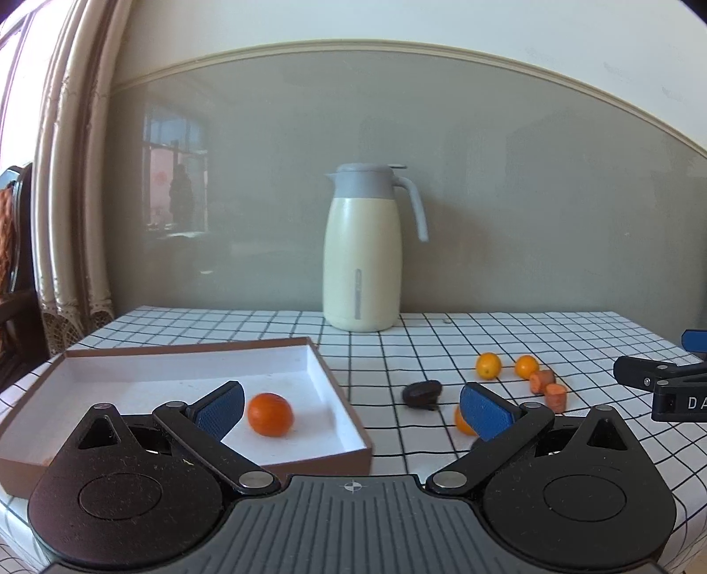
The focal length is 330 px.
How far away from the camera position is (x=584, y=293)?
2.153 ft

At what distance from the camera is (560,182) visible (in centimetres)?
59.4

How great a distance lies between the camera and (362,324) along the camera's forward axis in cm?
53.1

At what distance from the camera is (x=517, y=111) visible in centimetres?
55.6

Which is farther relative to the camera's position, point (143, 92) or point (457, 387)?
point (143, 92)

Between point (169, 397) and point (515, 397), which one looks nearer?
point (169, 397)

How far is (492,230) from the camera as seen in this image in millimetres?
625

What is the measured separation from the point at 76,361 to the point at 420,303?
0.61 meters

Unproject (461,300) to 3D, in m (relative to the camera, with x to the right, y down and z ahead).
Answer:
(0.224, -0.010, 0.660)

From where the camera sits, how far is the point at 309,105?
56.4cm

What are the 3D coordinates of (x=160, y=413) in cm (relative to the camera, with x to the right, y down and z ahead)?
(-5.7, 3.2, 8.2)

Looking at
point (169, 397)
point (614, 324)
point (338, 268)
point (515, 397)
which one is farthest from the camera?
point (614, 324)

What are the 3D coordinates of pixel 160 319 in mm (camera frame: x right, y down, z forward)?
(-375, 28, 564)

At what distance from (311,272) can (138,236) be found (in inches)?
16.34

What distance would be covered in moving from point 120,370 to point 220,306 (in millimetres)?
348

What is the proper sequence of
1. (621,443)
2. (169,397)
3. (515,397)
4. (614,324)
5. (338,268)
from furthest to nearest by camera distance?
1. (614,324)
2. (338,268)
3. (515,397)
4. (169,397)
5. (621,443)

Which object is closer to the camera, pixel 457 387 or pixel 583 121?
pixel 457 387

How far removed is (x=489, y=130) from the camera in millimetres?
571

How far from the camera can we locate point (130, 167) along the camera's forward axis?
58.3cm

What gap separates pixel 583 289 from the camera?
0.65m

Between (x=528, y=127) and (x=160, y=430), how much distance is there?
0.77m

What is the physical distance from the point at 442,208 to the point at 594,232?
39.9 cm

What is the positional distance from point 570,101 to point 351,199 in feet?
1.98
